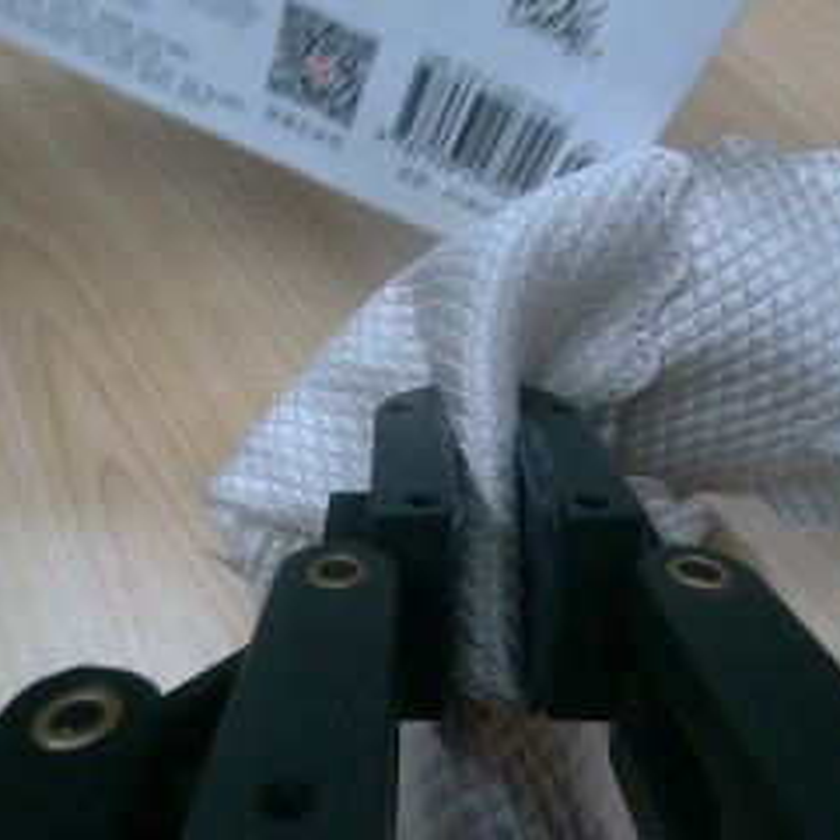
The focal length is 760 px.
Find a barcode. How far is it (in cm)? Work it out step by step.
Pixel: (474, 127)
Edge pixels: (407, 98), (551, 162)
Size in the image = sqrt((551 - 407)**2 + (162 - 98)**2) = 158 px
Real size ~ 3.0 cm
Depth = focal length * real size / size in the image = 760 * 3.0 / 158 = 14.4 cm
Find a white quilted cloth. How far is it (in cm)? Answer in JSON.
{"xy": [684, 288], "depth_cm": 10.2}
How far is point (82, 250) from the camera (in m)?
0.212
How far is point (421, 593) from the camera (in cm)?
7.8
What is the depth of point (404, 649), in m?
0.079
